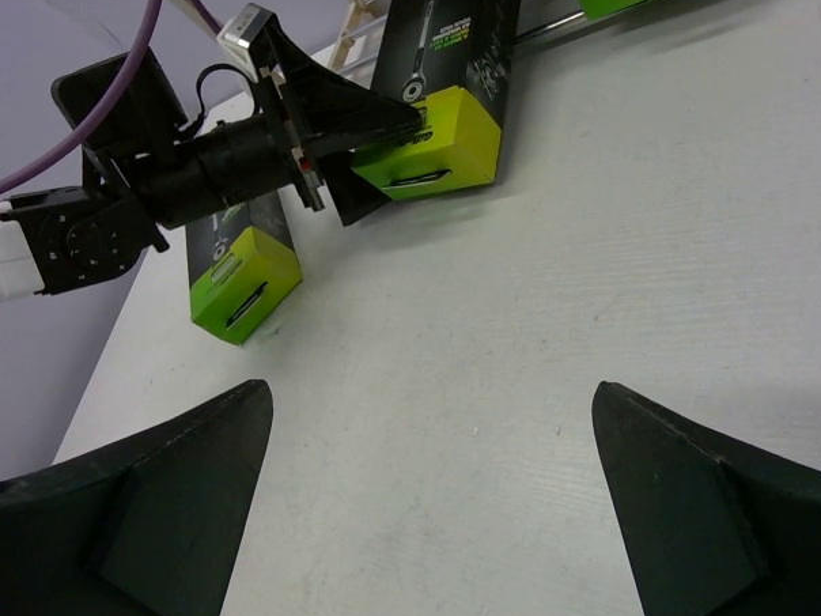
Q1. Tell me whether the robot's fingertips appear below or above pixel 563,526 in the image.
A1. above

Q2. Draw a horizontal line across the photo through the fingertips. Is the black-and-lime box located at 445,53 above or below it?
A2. above

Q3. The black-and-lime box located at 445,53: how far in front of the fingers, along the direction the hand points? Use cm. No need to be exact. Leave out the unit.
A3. 32

